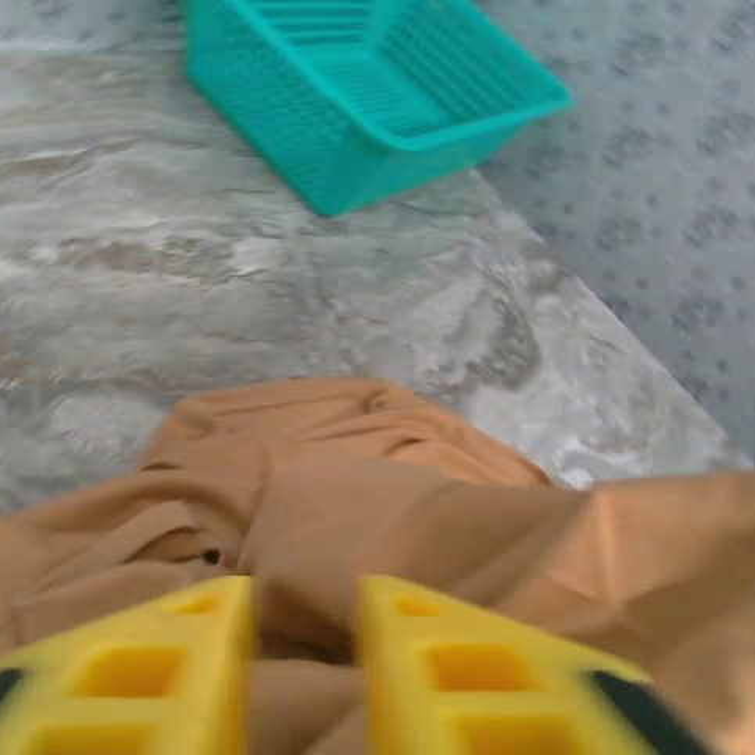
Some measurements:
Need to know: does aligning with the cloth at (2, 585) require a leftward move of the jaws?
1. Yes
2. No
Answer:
1
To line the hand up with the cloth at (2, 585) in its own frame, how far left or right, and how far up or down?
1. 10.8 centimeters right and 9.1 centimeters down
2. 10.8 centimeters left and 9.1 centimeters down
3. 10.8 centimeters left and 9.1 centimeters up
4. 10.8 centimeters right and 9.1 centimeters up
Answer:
2
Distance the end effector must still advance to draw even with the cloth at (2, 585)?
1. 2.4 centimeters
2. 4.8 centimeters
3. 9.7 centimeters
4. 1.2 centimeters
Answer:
3
